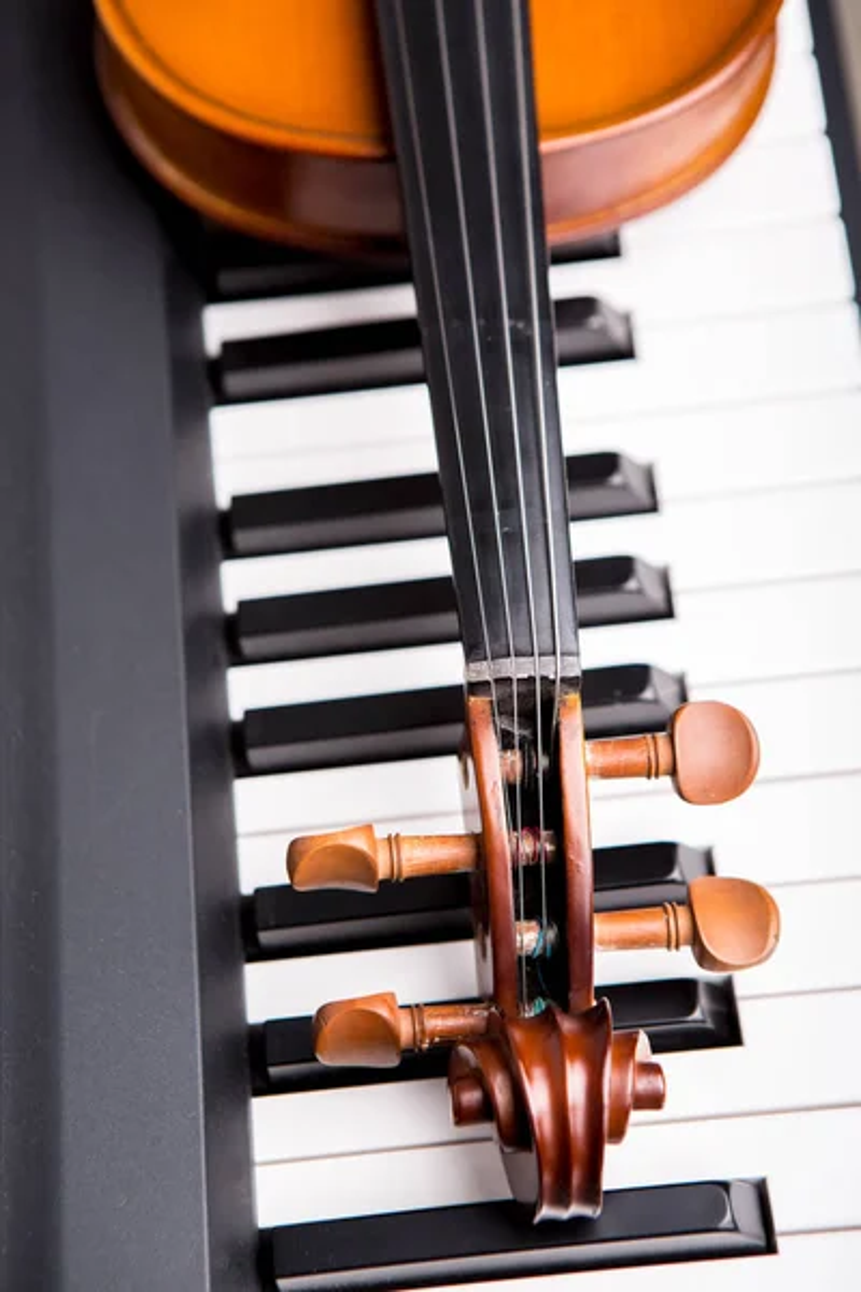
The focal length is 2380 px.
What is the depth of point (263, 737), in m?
0.48
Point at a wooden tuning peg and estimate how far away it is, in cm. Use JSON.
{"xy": [373, 858], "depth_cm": 42.3}
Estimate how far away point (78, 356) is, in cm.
50.7
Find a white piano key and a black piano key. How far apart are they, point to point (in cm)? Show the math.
White piano key: pixel (640, 278), depth: about 52.3 cm
Black piano key: pixel (629, 1004), depth: about 46.3 cm
Gap in the image plane: about 15.0 cm
Depth gap = 52.3 - 46.3 = 6.0 cm
Distance = sqrt(gap in the image plane^2 + depth gap^2) = sqrt(15.0^2 + 6.0^2) = 16.2 cm
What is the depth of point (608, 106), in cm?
47.7
